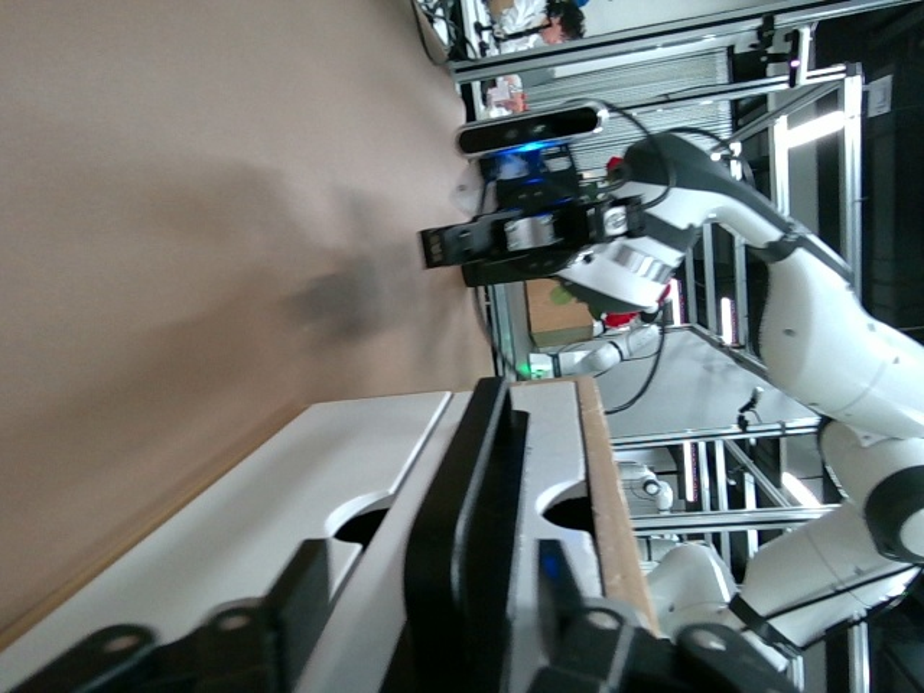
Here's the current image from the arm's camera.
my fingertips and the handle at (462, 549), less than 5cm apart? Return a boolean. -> True
